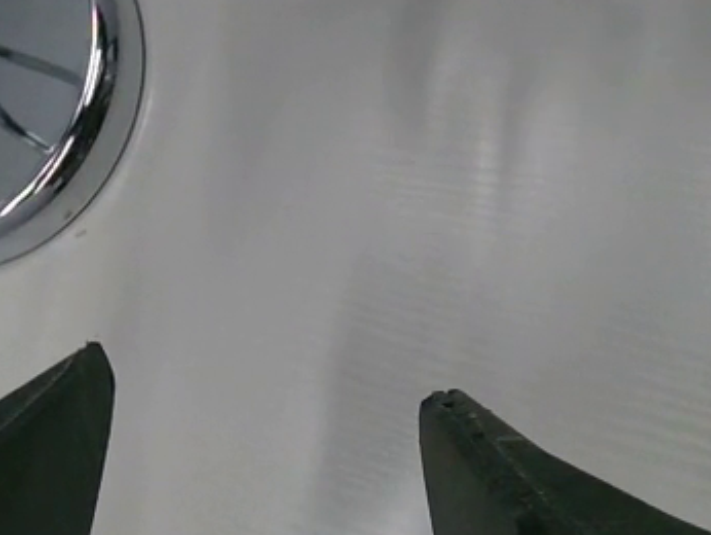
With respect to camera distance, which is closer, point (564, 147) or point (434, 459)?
point (434, 459)

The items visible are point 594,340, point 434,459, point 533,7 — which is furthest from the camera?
point 533,7

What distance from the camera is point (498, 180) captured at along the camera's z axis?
258 mm

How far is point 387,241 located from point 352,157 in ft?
0.102

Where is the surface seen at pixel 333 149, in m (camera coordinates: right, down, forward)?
(-0.008, -0.039, 0.271)

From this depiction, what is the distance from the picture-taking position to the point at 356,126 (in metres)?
0.271

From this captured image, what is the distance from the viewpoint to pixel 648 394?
23.9 centimetres

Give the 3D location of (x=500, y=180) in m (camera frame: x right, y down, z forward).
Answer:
(0.045, -0.027, 0.258)

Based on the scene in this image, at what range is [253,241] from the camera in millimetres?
271

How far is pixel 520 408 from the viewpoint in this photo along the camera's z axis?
9.64 inches

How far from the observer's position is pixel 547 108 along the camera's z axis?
0.851ft

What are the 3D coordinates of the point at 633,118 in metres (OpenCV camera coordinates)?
(0.084, -0.045, 0.254)

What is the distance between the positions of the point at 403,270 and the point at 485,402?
4.8 cm

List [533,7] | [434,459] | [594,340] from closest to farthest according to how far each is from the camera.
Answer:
[434,459] → [594,340] → [533,7]

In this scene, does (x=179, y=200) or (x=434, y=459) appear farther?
(x=179, y=200)

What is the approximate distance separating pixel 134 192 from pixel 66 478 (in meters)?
0.175

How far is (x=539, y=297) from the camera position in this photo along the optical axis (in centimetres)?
25.0

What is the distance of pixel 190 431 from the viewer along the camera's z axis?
10.38 inches

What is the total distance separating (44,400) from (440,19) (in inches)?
7.84

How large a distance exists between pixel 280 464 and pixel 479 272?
0.288 feet

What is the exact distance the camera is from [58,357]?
0.277 meters

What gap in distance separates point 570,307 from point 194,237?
0.411 ft
